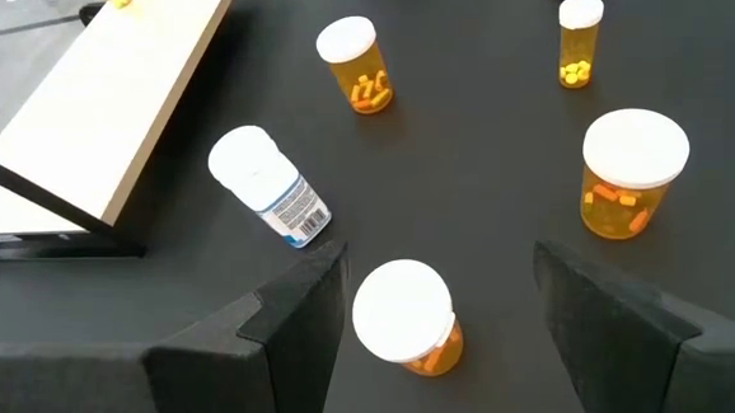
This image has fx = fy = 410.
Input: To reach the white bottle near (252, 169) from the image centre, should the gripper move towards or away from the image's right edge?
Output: away from
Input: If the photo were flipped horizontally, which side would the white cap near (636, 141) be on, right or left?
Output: left
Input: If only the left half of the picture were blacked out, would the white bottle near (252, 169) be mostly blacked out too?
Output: yes
